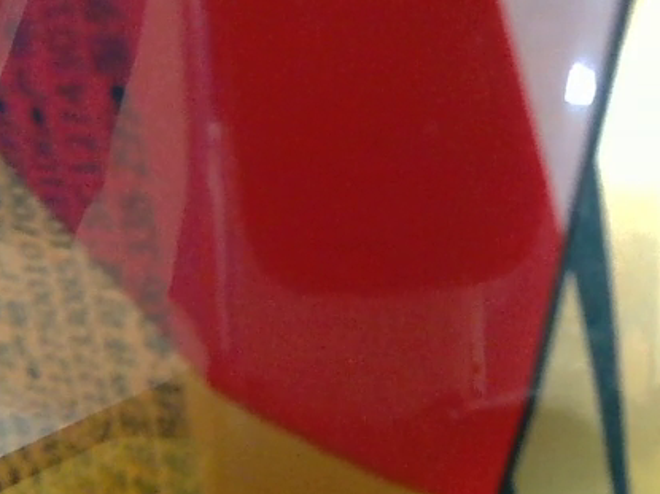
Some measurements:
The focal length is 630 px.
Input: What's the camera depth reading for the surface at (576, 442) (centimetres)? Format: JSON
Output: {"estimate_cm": 5.8}
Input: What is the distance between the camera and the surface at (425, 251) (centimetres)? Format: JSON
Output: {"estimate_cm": 5.4}
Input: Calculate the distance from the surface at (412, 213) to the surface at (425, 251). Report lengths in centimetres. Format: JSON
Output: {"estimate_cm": 0.4}
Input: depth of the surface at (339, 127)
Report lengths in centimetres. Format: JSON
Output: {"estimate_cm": 5.3}
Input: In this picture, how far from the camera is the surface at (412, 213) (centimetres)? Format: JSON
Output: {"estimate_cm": 5.4}
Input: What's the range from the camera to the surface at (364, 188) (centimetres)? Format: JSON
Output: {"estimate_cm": 5.4}
